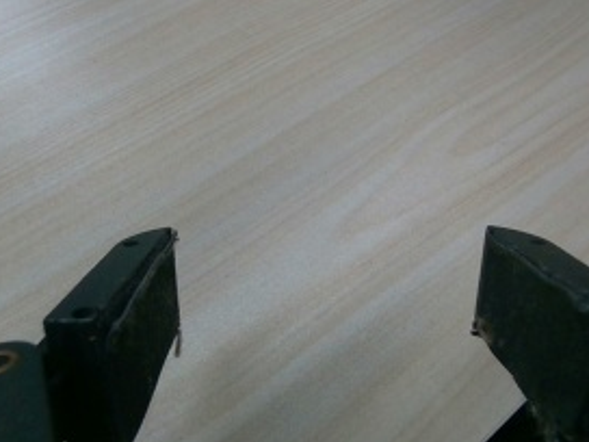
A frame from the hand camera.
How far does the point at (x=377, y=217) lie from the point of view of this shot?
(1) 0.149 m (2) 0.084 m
(1) 0.149 m
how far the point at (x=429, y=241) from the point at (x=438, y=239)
0.003 m
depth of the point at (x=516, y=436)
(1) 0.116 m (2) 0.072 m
(1) 0.116 m
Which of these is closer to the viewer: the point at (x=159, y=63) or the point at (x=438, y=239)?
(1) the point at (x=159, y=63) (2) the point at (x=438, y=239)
(2) the point at (x=438, y=239)
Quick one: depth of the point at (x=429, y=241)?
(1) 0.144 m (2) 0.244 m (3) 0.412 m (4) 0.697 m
(1) 0.144 m
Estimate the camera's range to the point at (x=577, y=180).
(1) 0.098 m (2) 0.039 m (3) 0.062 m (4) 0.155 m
(4) 0.155 m
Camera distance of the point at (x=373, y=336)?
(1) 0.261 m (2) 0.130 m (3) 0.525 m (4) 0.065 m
(2) 0.130 m
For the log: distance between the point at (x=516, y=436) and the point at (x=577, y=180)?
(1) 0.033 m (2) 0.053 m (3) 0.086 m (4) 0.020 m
(3) 0.086 m
